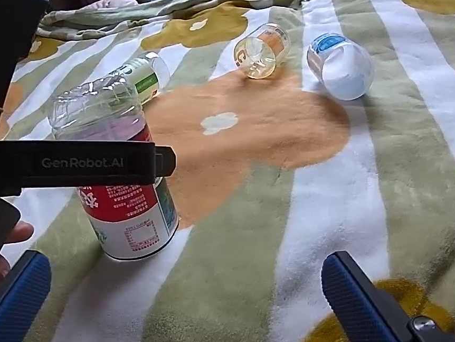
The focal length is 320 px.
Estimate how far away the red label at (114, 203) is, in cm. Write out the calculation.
Real span: about 5.2 cm
Endpoints: (82, 204), (157, 203)
Apparent span = sqrt((157 - 82)^2 + (204 - 203)^2) = 75 px
Distance from the camera = focal length * real span / apparent span = 320 * 5.2 / 75 = 22.2 cm
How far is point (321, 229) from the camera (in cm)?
18.8
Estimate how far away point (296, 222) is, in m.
0.201
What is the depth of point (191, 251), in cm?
21.3
